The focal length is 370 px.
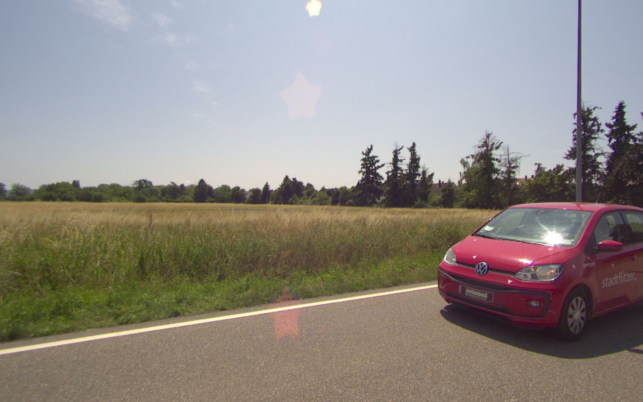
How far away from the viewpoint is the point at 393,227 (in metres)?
10.8

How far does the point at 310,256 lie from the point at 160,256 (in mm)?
2837

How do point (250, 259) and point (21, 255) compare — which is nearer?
point (21, 255)

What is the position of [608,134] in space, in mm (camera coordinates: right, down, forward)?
(60536, -13587, 80268)

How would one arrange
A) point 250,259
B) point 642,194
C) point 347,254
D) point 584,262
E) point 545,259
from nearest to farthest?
point 584,262
point 545,259
point 250,259
point 347,254
point 642,194

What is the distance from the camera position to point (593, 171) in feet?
240

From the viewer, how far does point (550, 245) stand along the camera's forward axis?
16.1 ft

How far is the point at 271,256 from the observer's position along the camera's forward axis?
714cm

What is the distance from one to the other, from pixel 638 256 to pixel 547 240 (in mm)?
1197

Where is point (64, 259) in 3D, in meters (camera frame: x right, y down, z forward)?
(-3.93, 0.85, 5.52)

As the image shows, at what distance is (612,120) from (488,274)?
9794cm

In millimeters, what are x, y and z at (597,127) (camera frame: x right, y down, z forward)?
(53759, -13862, 74000)

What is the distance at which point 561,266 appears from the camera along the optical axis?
184 inches

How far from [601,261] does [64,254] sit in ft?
24.6

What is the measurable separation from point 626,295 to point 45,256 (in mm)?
8150

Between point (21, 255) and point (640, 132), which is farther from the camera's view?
point (640, 132)

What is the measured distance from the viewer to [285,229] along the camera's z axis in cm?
895

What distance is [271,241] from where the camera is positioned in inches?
306

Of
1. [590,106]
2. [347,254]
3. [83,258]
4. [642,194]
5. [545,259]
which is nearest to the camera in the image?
[545,259]

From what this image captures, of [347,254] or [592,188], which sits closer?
[347,254]

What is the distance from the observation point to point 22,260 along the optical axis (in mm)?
5089

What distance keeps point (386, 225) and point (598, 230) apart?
19.5 ft

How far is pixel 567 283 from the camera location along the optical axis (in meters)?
4.41
